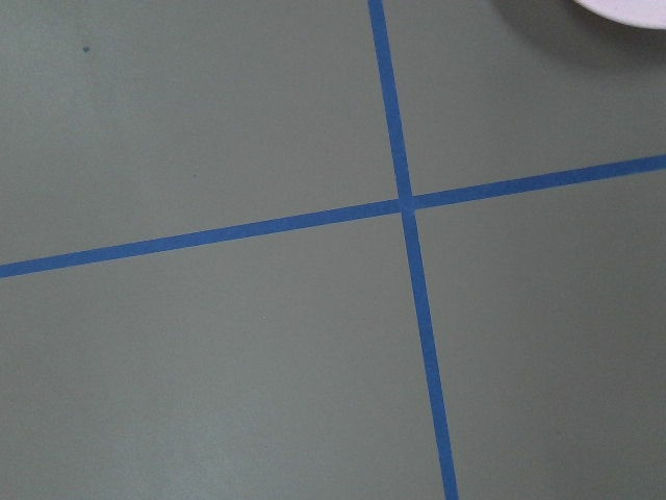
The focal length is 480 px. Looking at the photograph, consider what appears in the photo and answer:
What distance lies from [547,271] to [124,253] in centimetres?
31.9

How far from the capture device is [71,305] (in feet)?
1.256

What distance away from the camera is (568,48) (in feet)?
1.095

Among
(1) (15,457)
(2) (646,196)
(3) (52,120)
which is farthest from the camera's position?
(1) (15,457)

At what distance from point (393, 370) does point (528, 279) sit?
119mm

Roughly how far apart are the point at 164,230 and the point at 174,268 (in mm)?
30

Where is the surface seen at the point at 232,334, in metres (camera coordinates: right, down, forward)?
(-0.078, 0.064, 0.374)

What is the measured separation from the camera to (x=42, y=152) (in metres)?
0.374

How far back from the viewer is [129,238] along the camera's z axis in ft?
1.228

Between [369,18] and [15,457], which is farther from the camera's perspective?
[15,457]

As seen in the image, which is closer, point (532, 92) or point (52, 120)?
point (532, 92)

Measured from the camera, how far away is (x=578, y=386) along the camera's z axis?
354mm

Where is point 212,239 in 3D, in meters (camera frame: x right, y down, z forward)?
(-0.092, -0.010, 0.368)

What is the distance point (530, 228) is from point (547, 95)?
0.094 metres

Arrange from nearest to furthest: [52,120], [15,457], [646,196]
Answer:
[646,196], [52,120], [15,457]

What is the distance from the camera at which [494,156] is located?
0.345 meters

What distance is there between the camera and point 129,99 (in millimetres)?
365

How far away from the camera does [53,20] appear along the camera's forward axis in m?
0.365

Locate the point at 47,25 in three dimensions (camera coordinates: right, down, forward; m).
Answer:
(-0.217, -0.172, 0.365)

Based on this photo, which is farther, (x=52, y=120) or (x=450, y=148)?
(x=52, y=120)

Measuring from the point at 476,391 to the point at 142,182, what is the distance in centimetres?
29.8

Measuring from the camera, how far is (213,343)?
37.6cm
